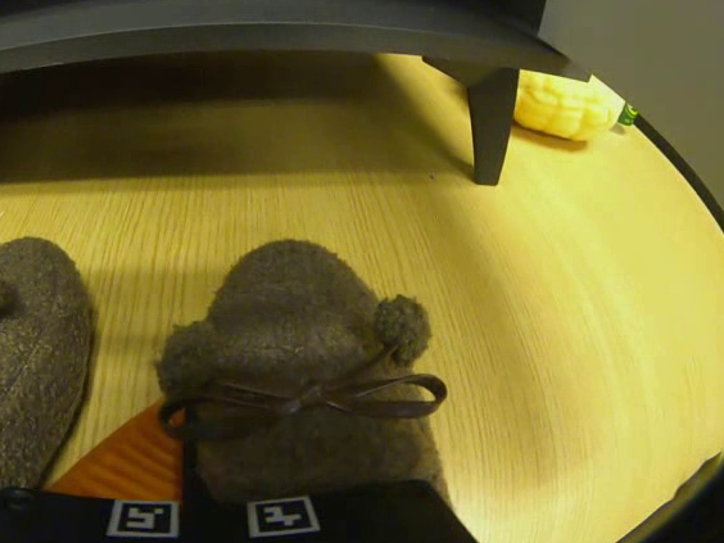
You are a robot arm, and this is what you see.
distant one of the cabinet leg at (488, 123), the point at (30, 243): The cabinet leg at (488, 123).
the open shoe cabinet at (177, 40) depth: 0.131 m.
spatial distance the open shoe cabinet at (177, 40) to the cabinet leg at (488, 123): 0.208 m.
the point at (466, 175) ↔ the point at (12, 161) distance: 0.347 m.
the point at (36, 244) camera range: 0.136 m.
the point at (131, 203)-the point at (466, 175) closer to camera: The point at (131, 203).
